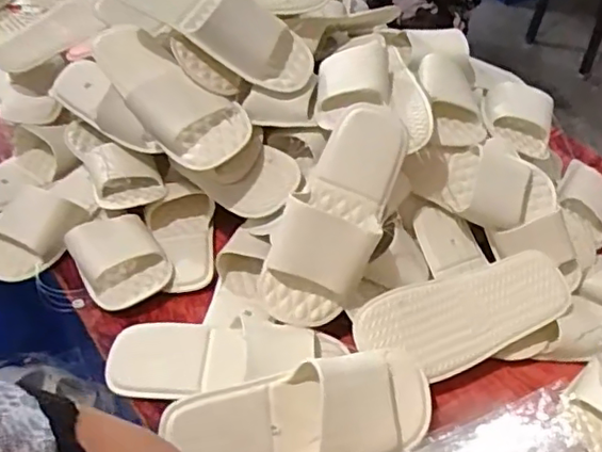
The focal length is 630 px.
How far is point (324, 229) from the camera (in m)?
0.717
